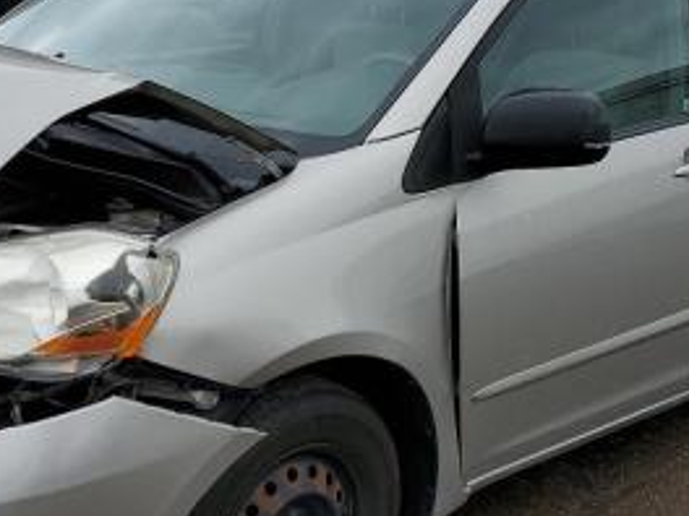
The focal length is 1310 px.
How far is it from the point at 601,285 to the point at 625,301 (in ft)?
0.44

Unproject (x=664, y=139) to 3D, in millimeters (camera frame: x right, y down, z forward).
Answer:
(848, -315, 3487)

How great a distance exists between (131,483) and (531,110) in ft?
3.98

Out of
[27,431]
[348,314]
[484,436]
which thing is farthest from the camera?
[484,436]

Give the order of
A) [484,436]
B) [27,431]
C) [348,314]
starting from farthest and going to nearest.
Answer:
1. [484,436]
2. [348,314]
3. [27,431]

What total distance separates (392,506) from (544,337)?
59 centimetres

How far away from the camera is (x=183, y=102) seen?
2.86 meters

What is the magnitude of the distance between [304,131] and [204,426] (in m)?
0.82

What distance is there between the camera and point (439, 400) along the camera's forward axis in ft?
9.80

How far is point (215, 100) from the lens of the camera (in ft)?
10.4

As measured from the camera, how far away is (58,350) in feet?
7.69

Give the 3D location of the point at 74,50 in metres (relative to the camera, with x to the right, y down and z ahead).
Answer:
(-0.73, -0.56, 3.53)

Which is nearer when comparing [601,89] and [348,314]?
[348,314]

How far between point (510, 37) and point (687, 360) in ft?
3.89

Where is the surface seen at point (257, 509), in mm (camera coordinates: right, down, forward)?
(-179, 516, 2682)

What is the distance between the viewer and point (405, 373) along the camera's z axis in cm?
288

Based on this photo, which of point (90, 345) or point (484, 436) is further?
point (484, 436)

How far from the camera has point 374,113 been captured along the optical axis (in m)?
2.97

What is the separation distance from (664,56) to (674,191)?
390 mm

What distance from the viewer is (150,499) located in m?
2.38

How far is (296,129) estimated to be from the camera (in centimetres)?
299

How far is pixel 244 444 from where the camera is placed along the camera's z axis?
8.26 ft
